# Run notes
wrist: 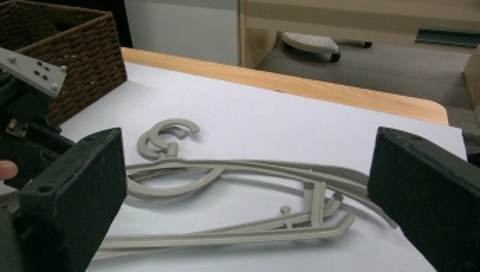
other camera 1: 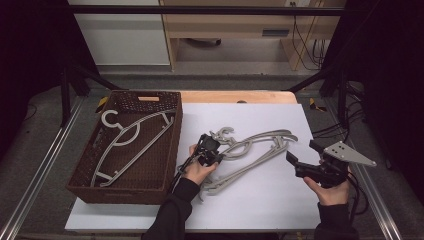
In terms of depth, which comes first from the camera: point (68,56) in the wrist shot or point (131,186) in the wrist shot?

point (131,186) in the wrist shot

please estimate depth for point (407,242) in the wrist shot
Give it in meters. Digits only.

0.279

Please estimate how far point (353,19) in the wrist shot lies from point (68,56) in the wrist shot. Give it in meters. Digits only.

1.254

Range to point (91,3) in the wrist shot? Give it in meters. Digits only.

1.354

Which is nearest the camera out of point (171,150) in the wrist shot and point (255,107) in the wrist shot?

point (171,150) in the wrist shot

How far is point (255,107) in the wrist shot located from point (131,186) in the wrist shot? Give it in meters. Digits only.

0.217

